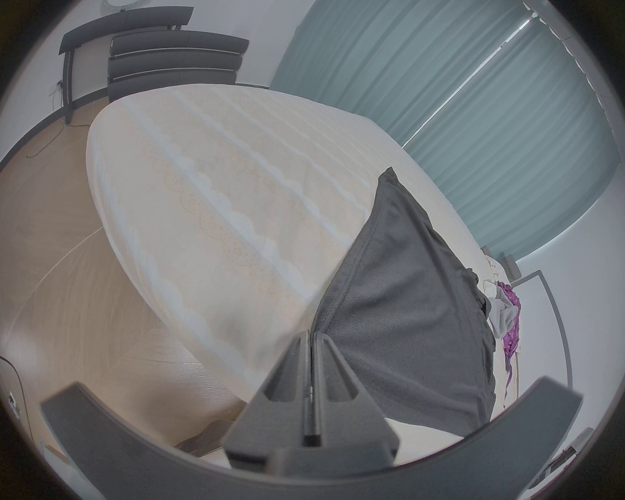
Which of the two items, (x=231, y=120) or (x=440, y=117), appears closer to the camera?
(x=231, y=120)

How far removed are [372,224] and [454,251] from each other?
408 mm

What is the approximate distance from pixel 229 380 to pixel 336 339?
0.083 metres

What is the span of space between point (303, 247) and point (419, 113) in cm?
168.8

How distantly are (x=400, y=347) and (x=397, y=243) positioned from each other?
14.1 centimetres

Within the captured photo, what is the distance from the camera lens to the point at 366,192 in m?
0.270

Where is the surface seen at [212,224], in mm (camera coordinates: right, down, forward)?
(-77, -20, 119)

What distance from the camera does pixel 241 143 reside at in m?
0.179

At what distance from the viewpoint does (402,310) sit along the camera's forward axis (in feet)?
0.561

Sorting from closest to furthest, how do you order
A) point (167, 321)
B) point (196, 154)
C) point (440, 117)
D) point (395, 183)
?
point (167, 321) < point (196, 154) < point (395, 183) < point (440, 117)

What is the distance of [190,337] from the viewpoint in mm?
89

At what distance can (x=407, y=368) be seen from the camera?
0.448 ft

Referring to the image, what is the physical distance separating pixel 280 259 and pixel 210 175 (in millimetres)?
105

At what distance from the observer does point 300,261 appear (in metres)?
0.145

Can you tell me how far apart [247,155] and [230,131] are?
0.057 m

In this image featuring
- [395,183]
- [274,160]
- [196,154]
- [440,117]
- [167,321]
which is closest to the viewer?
[167,321]

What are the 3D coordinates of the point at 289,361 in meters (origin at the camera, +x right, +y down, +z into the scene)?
(-0.010, 0.049, 0.066)

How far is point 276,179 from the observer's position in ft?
0.580

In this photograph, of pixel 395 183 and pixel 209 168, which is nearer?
pixel 209 168

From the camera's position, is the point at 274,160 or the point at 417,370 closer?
the point at 417,370

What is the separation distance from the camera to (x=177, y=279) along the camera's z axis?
0.094m

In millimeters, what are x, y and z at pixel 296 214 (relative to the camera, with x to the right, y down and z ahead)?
(-15, -36, 167)

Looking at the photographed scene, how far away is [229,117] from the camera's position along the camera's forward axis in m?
0.197
